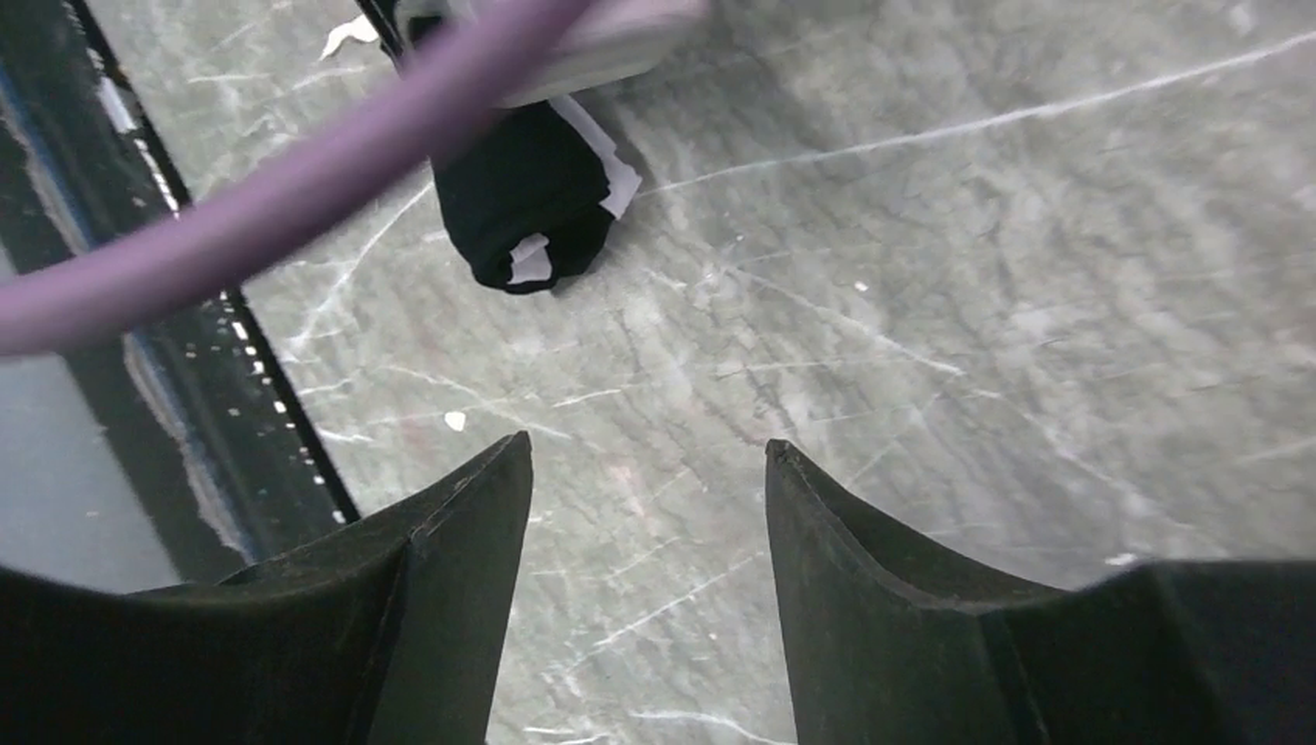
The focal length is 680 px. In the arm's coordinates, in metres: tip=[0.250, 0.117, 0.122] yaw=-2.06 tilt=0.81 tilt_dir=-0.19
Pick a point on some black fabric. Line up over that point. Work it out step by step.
Black fabric: pixel (523, 190)
Where the gripper would land: (746, 386)
Error right in the image ≈ -0.069 m
Error up in the image ≈ 0.071 m
Image right, in the arm's axes = (cos(yaw), sin(yaw)) = (cos(-2.06), sin(-2.06)) = (-0.470, -0.883)
Image up, in the arm's axes = (-sin(yaw), cos(yaw)) = (0.883, -0.470)
Move = error right × image right + error up × image up = -0.069 × (-0.470, -0.883) + 0.071 × (0.883, -0.470) = (0.095, 0.028) m
Goal = tip + move = (0.250, 0.117) + (0.095, 0.028) = (0.345, 0.145) m
Length of the move = √(0.095² + 0.028²) = 0.099 m
Lined up before moving (within 0.02 m)? 0.099 ≥ 0.02, so no
